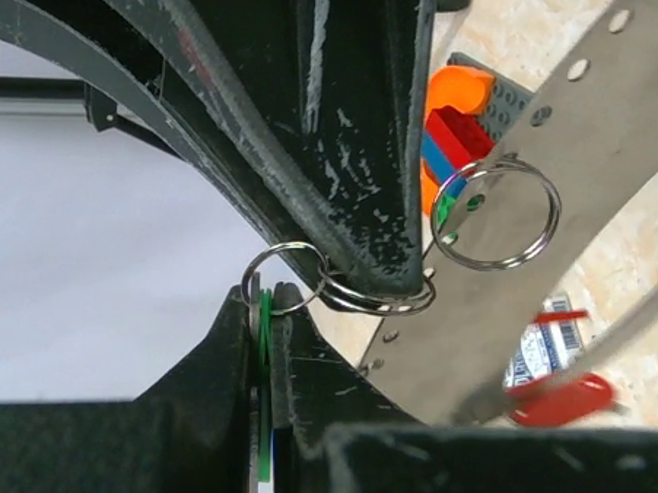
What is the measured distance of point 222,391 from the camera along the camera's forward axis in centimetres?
8.5

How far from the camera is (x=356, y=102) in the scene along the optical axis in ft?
0.414

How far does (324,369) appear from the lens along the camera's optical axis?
9.6 cm

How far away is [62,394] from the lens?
0.734 meters

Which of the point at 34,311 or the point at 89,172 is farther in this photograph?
the point at 89,172

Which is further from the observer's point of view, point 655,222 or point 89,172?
point 89,172

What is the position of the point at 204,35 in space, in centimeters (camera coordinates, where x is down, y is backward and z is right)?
(-3.8, -11.0, -2.2)

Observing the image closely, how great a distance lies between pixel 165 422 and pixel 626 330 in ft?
1.416

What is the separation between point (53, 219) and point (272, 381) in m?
0.837

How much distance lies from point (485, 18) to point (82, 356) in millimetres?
595

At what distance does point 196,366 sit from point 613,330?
0.389 metres

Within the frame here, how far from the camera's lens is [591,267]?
0.439m

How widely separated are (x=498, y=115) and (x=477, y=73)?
38 mm

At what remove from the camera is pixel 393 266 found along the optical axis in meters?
0.121

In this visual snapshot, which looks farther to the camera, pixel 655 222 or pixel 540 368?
pixel 540 368

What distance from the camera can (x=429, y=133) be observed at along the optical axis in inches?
20.26

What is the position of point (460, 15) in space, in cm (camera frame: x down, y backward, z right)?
(-19.8, -54.2, 11.1)

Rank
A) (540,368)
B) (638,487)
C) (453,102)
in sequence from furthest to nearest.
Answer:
1. (453,102)
2. (540,368)
3. (638,487)

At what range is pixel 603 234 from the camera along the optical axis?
0.426 metres

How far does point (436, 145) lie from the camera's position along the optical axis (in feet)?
1.664

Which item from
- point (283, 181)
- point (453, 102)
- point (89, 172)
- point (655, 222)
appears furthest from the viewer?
point (89, 172)

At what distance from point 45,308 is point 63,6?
72.8 centimetres

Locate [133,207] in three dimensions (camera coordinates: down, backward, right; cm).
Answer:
(-5.6, -89.5, -28.6)
